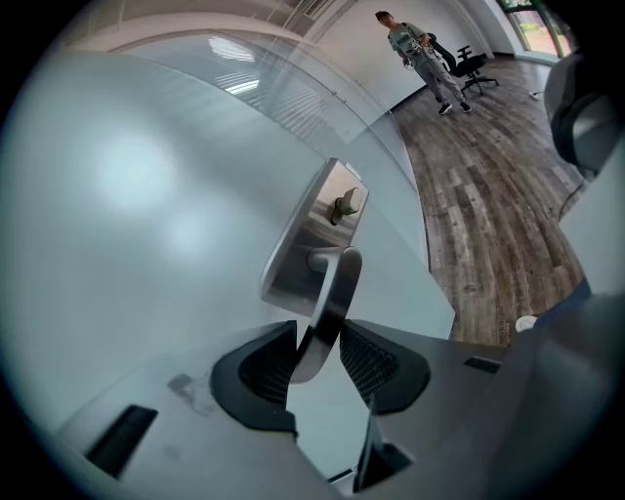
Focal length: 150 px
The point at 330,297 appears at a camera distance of 3.6 inches.
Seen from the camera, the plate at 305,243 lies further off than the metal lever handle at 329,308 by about 1.5 inches.
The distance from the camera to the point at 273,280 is 4.8 inches.
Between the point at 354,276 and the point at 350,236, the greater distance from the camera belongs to the point at 350,236.
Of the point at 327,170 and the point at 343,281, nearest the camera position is the point at 343,281.
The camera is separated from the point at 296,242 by 5.0 inches.
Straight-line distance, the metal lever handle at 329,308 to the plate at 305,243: 2.4 inches.
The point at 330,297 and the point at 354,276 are 0.9 inches apart.
